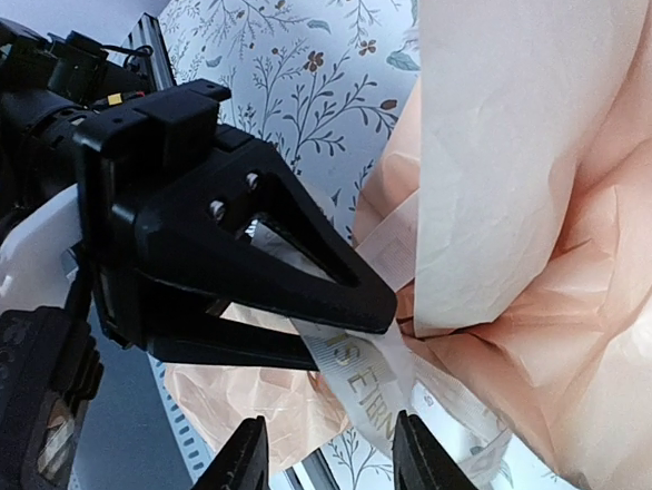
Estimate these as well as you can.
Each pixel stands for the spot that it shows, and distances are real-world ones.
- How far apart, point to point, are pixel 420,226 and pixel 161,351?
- 9.8 cm
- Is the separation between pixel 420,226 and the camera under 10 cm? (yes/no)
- yes
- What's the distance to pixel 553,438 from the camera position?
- 9.0 cm
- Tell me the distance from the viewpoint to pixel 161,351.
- 12.4 cm
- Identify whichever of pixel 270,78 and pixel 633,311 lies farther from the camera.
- pixel 270,78
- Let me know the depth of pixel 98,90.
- 35.4 cm
